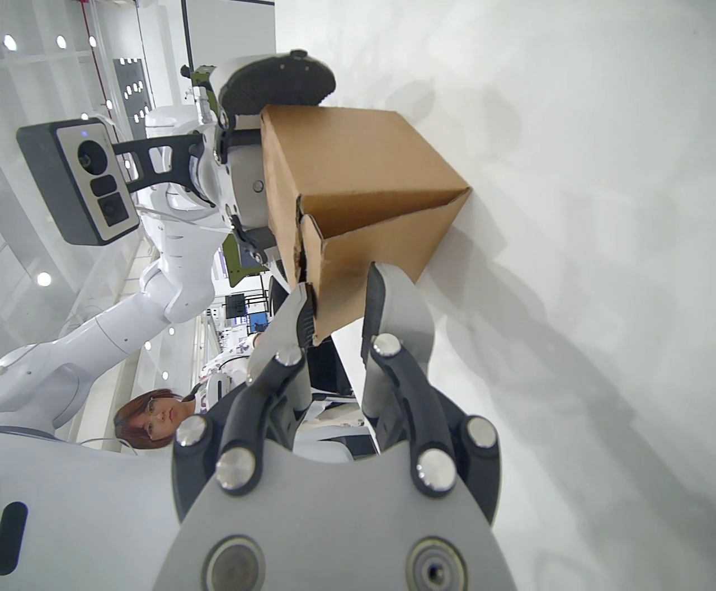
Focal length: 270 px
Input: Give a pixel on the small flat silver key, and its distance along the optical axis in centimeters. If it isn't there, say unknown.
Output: unknown
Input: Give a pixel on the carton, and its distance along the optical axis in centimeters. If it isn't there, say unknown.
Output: <358, 168>, 10.8 centimeters
